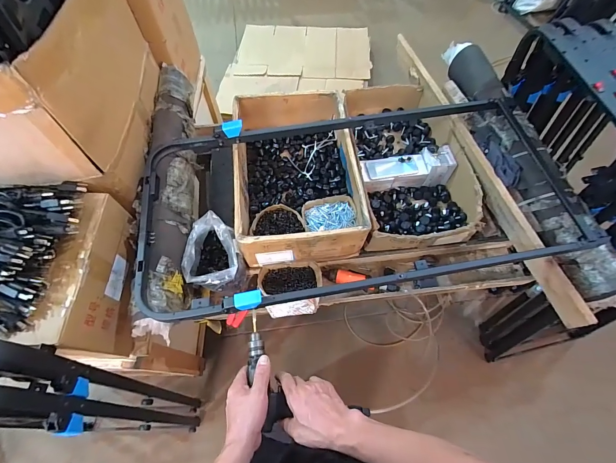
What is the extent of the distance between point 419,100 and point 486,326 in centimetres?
111.8

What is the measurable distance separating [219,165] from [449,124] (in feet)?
2.597

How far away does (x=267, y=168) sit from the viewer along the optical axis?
3.414ft

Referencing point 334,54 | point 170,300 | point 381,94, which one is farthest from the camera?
point 334,54

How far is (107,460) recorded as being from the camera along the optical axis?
49.57 inches

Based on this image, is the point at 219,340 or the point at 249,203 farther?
the point at 219,340

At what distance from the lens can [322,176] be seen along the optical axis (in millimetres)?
1012

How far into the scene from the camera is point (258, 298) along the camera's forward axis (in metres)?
0.601

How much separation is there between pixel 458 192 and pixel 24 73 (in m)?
1.065

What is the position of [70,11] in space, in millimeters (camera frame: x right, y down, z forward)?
(-460, -426, 590)

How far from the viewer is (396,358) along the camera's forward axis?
1.362 m

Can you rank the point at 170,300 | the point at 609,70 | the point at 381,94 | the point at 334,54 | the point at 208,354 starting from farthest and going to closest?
the point at 334,54
the point at 208,354
the point at 381,94
the point at 609,70
the point at 170,300

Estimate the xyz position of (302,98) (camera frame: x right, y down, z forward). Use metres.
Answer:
(-0.019, -0.446, 1.022)

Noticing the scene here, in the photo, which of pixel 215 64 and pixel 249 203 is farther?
pixel 215 64

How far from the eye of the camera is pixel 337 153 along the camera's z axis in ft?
3.395

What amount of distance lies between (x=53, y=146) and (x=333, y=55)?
2149 mm

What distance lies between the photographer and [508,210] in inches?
33.26

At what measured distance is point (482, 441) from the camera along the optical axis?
1356 millimetres

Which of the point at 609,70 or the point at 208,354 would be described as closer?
the point at 609,70

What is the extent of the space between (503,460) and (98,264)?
1.734 meters

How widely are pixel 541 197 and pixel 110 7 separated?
120.0 cm

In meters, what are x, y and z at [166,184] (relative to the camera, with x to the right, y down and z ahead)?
(-0.375, -0.125, 0.807)

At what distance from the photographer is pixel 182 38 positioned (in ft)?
3.748
